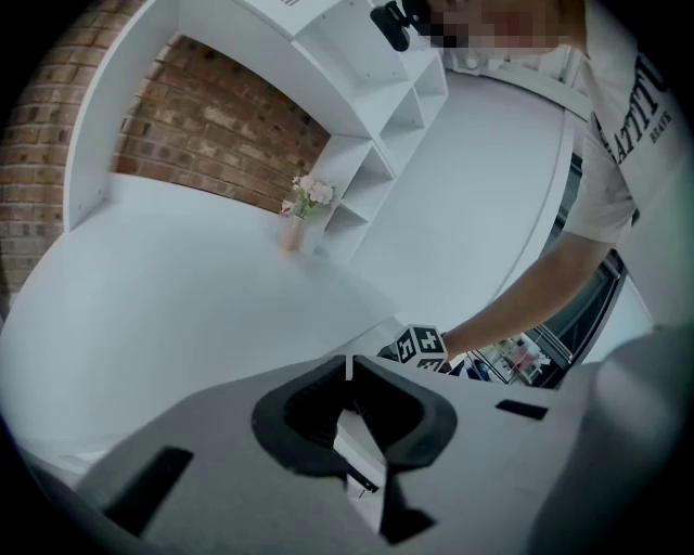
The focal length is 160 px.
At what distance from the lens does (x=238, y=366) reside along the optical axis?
163 mm

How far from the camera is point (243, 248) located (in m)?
0.410

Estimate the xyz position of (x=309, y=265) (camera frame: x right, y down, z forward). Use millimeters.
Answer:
(-135, -41, 578)

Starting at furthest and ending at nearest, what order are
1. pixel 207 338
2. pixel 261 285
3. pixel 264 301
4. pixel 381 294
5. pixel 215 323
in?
pixel 381 294 > pixel 261 285 > pixel 264 301 > pixel 215 323 > pixel 207 338

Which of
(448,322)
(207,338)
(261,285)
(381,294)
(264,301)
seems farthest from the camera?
(448,322)

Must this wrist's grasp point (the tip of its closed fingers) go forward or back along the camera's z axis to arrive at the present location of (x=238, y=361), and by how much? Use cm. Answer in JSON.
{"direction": "forward", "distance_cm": 5.9}

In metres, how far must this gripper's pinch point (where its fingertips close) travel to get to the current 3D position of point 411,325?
0.206

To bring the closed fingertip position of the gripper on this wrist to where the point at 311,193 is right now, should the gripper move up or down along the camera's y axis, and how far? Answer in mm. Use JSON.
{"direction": "up", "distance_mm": 299}

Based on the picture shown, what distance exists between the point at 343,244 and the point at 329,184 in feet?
1.344

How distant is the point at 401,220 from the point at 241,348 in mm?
1050

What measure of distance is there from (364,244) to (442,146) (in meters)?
0.880

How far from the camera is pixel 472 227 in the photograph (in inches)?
30.98

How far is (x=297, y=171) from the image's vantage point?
0.671 meters

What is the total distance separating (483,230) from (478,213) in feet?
0.347

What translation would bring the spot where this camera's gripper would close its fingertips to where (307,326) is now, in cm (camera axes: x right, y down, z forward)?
(-8.4, 4.3, 19.1)

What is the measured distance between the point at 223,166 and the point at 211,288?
0.516 meters

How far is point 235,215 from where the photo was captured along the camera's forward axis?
0.519m

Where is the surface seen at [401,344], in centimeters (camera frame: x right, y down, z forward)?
(10.3, 12.8, 28.7)

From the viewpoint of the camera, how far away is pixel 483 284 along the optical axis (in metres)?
0.762

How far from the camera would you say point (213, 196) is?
427 millimetres

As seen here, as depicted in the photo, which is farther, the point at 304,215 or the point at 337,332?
the point at 304,215

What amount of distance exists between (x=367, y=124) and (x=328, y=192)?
0.278m

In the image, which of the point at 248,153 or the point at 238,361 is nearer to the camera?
the point at 238,361

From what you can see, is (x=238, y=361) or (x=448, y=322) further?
(x=448, y=322)

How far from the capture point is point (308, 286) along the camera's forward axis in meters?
0.437

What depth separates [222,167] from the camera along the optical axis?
0.443 m

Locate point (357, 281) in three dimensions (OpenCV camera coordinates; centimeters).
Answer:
(4.5, 2.2, 72.8)
